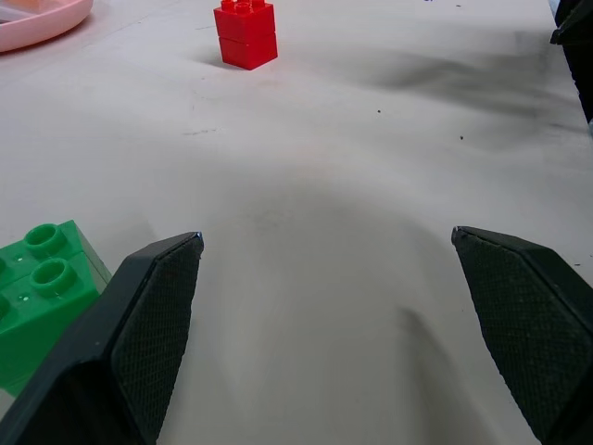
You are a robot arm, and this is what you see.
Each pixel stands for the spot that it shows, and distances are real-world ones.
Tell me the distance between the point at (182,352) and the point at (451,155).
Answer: Approx. 15.6 cm
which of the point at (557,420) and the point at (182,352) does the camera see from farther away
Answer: The point at (182,352)
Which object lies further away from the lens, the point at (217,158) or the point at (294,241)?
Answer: The point at (217,158)
